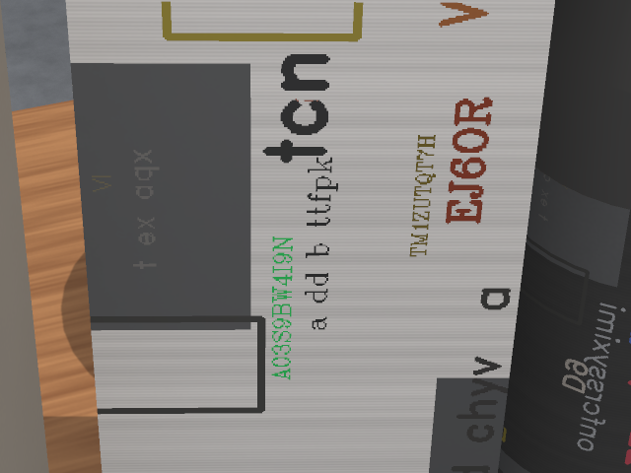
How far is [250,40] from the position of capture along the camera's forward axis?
232 mm

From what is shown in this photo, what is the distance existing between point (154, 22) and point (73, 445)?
0.185m

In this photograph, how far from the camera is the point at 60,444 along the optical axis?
39.0cm

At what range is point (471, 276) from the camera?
0.258 meters

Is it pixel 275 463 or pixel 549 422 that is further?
pixel 549 422

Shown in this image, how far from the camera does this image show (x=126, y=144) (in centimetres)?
24.1

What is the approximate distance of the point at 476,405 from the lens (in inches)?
10.81

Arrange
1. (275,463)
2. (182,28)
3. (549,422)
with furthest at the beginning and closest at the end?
(549,422)
(275,463)
(182,28)

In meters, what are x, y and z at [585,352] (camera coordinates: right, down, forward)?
(0.051, 0.022, 0.296)

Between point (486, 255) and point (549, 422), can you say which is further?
point (549, 422)

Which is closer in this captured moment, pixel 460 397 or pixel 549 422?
pixel 460 397

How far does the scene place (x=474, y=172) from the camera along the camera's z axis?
0.246 m

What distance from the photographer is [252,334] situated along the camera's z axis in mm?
264

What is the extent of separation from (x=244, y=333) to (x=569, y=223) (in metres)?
0.064

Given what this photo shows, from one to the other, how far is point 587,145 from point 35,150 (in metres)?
0.268

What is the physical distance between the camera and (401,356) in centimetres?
26.7

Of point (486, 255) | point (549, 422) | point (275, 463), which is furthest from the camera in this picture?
point (549, 422)

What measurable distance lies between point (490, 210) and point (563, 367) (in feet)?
0.201

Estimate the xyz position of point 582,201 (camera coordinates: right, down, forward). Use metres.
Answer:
(0.048, -0.006, 0.279)

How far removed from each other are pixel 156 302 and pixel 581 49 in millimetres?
84

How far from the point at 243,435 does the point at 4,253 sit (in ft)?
0.200

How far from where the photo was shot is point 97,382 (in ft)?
0.881

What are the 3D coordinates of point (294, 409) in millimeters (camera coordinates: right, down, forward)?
(-4, 30, 274)
